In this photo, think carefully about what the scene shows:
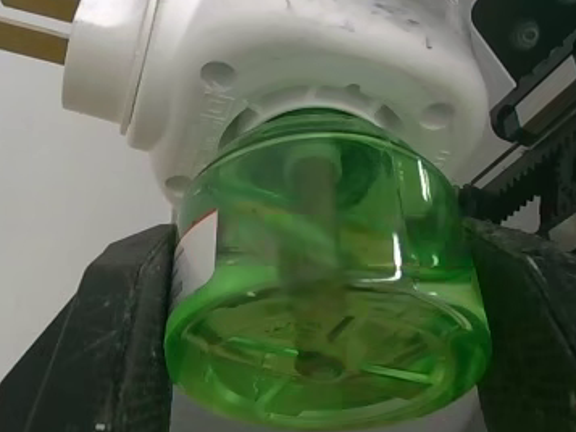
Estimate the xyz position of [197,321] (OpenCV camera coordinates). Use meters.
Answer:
(-0.011, 0.012, 0.076)

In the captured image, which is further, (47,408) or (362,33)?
(362,33)

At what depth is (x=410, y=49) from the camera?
0.09 metres

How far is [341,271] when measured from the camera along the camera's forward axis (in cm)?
7.2

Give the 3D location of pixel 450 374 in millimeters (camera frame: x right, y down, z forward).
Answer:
(21, 20, 83)

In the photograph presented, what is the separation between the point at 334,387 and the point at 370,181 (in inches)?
1.09

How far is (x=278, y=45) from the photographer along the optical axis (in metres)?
0.08

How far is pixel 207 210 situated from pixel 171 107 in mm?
18

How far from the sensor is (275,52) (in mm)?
85

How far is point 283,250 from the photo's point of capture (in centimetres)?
7.5

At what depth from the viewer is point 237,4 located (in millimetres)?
84

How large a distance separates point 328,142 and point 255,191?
0.01 m

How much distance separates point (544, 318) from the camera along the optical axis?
2.78 inches

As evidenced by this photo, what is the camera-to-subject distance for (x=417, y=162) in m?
0.09

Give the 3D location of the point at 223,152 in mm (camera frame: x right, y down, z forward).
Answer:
(-9, -9, 92)

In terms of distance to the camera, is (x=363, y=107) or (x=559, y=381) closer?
(x=559, y=381)

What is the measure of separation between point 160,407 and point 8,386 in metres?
0.02

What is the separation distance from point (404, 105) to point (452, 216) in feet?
0.06

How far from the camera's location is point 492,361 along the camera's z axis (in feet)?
0.27
